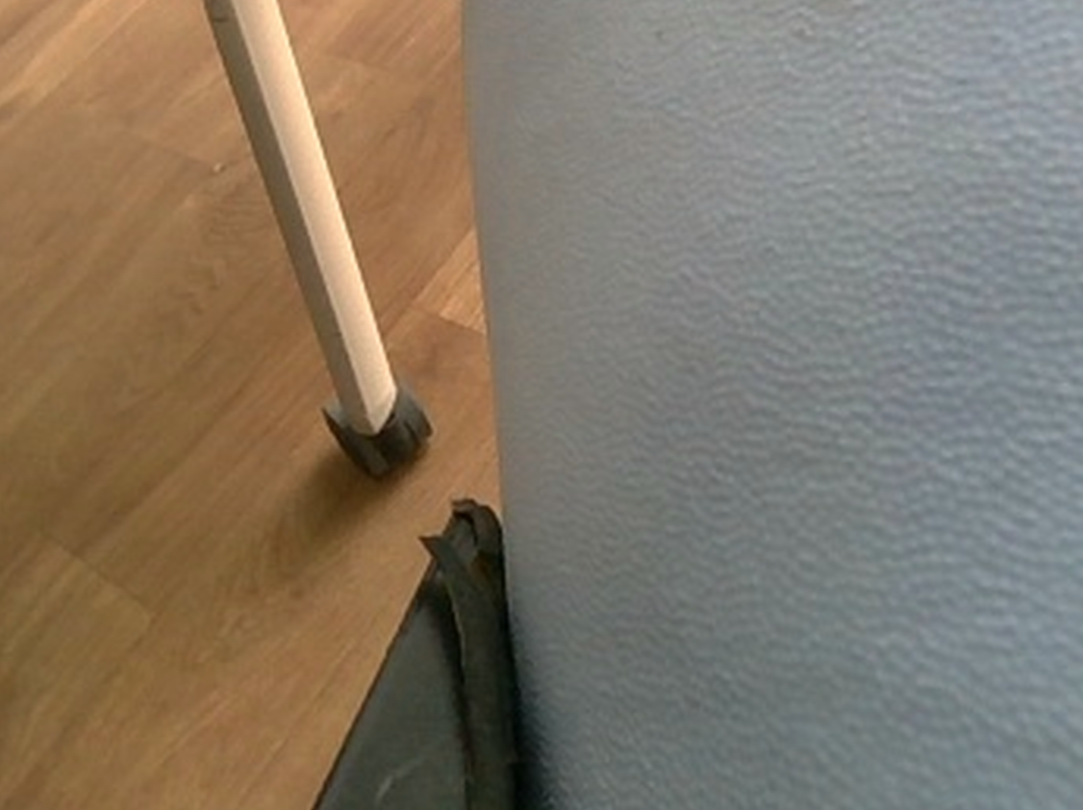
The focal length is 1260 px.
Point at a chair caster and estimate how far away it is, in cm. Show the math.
Location: (397, 447)
Edges: (342, 451), (420, 402)
Span in the image = sqrt((420 - 342)**2 + (451 - 402)**2) = 92 px
Real span ~ 5.1 cm
Distance = focal length * real span / span in the image = 1260 * 5.1 / 92 = 69.8 cm
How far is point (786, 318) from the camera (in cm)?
6.5
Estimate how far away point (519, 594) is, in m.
0.081
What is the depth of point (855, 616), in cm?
6.1
